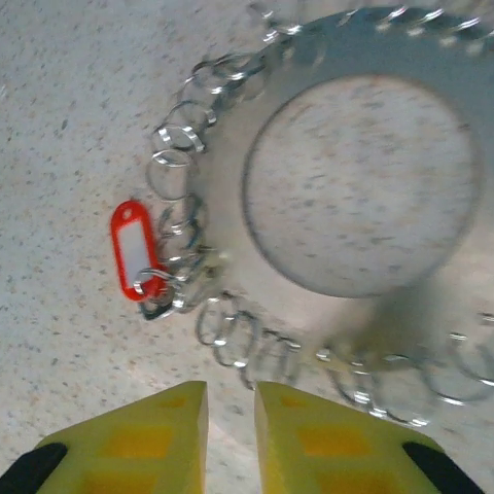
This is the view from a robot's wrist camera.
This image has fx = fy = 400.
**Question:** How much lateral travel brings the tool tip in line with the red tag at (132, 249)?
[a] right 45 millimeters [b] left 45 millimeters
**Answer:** [b] left 45 millimeters

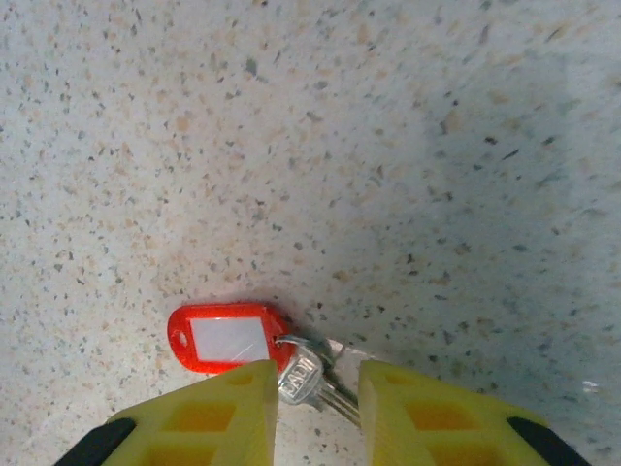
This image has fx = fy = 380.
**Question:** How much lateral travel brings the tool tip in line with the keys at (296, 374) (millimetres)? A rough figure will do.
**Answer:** left 6 millimeters

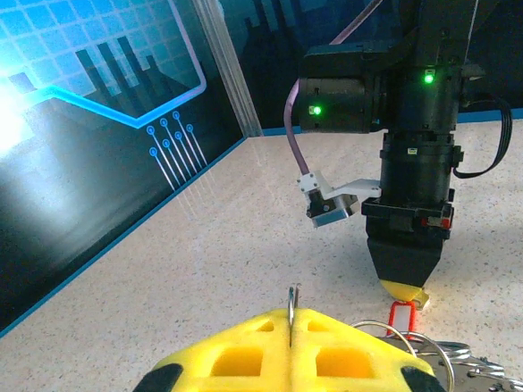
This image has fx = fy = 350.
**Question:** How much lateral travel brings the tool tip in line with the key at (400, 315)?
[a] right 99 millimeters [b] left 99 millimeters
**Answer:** [a] right 99 millimeters

